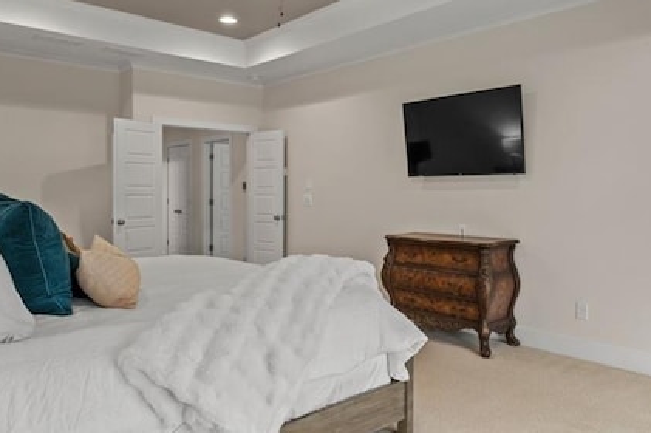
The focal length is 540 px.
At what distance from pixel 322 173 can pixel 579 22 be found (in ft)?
9.90

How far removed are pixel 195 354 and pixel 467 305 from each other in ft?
8.48

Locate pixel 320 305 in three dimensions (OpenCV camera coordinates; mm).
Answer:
(-13, 348, 2144)

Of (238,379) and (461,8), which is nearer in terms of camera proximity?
(238,379)

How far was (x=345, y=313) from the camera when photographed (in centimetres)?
223

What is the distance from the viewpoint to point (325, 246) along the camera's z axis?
19.3ft

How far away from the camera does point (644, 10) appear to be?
10.8 feet

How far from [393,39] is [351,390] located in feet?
11.0

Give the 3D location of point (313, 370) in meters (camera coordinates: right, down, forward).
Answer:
(-0.04, 0.58, 2.06)

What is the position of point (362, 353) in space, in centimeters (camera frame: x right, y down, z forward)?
(16, 56, 223)

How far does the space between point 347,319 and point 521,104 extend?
260 cm

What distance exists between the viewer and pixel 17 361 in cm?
161

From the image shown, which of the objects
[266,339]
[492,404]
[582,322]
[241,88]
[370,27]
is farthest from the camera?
[241,88]

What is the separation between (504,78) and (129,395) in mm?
3570

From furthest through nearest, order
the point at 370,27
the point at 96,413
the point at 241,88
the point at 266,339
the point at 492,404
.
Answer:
the point at 241,88 → the point at 370,27 → the point at 492,404 → the point at 266,339 → the point at 96,413

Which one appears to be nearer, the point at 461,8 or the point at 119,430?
the point at 119,430

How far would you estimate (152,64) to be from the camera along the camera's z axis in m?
5.75

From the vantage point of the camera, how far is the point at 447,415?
9.13 ft

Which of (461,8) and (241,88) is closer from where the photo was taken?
(461,8)

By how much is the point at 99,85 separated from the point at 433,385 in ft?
15.6

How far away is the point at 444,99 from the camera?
4.42 m

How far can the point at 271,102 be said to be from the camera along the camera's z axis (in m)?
6.61

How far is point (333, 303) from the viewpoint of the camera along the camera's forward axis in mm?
2230
